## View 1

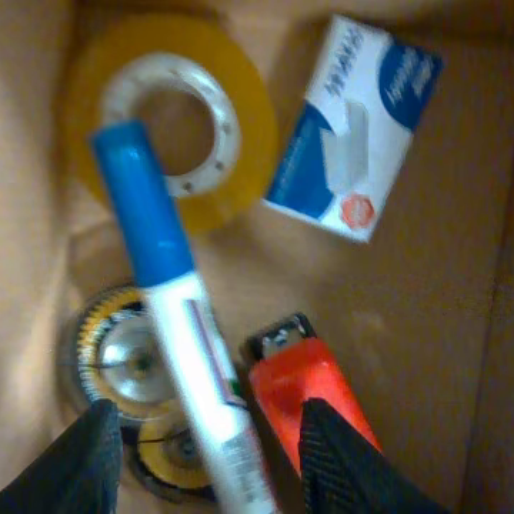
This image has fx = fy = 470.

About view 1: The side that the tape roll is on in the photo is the left.
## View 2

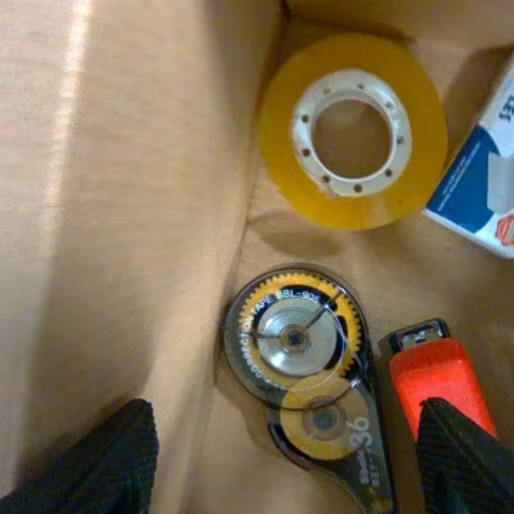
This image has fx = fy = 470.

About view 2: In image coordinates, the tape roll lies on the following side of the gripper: right.
